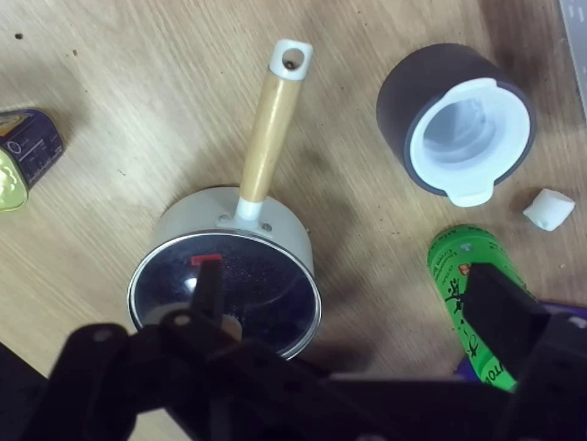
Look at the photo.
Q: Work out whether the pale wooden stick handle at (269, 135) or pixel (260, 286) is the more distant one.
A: pixel (260, 286)
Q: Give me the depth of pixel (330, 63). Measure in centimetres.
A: 37 cm
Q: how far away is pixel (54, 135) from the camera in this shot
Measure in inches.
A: 15 in
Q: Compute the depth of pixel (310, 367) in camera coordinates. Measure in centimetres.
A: 55 cm
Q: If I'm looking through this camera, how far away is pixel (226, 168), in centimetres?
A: 42 cm
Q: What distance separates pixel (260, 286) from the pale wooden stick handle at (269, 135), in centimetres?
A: 13 cm
